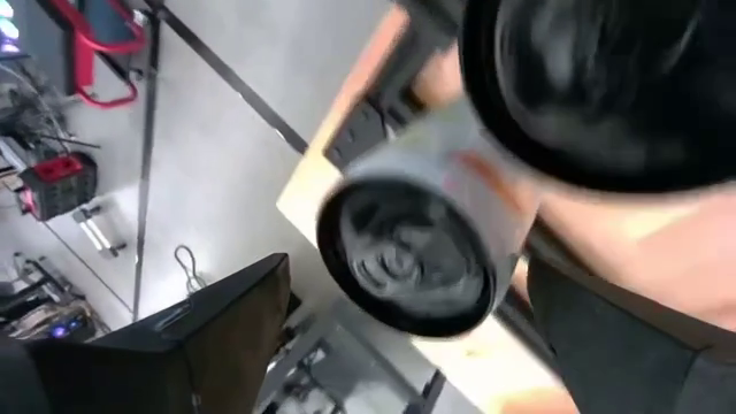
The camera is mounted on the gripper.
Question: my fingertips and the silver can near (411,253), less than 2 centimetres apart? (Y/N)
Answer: Y.

